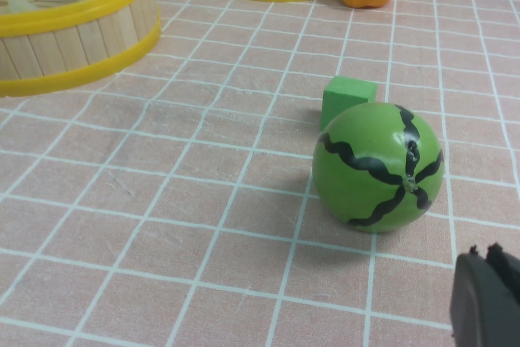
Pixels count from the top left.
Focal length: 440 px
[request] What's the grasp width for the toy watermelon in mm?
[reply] 73
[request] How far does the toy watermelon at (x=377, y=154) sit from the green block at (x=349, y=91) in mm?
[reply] 112
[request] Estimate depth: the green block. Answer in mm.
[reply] 329
